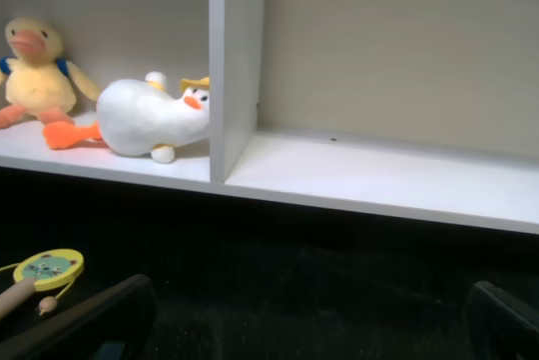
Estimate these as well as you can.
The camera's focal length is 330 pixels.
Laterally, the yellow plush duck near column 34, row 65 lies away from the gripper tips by 322 mm to the left.
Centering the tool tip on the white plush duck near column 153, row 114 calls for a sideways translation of 160 mm to the left.
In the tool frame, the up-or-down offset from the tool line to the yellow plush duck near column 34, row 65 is 16 mm up.
